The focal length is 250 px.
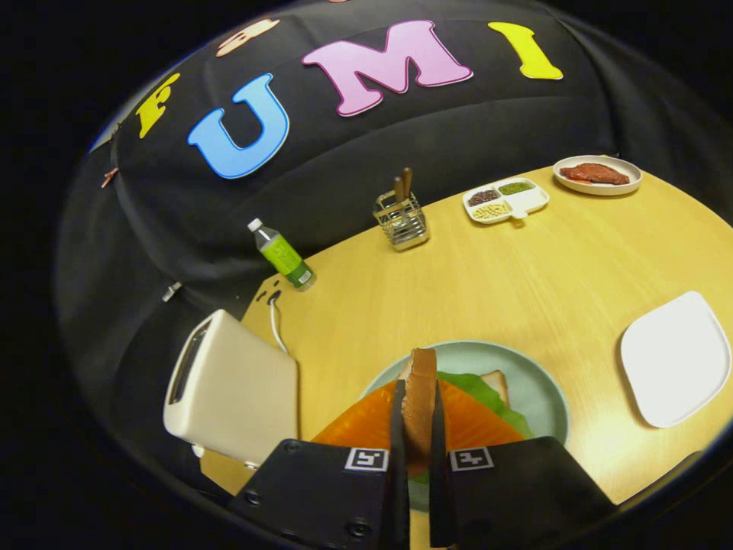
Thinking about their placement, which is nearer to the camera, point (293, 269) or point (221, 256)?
point (293, 269)

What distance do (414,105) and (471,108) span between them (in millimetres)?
135

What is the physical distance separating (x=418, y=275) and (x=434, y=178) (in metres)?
0.343

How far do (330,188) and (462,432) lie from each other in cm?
64.8

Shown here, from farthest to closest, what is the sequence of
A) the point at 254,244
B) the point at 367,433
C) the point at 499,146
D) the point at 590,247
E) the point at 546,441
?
the point at 254,244
the point at 499,146
the point at 590,247
the point at 367,433
the point at 546,441

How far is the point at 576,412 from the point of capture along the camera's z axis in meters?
0.122

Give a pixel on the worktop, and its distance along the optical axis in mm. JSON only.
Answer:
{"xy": [537, 267], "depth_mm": 267}

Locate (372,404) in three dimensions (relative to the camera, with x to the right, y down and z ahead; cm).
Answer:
(0.0, 7.5, 11.1)

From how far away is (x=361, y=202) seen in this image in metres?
0.637

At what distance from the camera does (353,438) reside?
0.267ft

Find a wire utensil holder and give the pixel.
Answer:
(401, 218)

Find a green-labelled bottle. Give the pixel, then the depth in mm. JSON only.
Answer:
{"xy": [283, 256], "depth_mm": 536}

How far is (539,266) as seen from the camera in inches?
10.46

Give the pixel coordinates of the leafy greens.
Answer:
(479, 393)

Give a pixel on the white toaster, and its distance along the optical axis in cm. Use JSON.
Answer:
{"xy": [235, 393], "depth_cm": 21.4}

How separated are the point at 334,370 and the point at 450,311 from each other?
0.182 metres

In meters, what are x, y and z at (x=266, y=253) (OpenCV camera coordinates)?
(-0.225, -0.054, 0.526)

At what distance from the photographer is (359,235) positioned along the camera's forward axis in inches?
25.50

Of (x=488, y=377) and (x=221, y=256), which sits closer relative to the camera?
(x=488, y=377)

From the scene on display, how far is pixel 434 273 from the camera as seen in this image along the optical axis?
1.215ft

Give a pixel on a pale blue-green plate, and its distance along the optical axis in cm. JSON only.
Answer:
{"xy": [537, 382], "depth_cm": 16.0}

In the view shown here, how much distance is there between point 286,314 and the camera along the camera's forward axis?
51.9 cm

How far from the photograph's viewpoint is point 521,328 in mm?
221
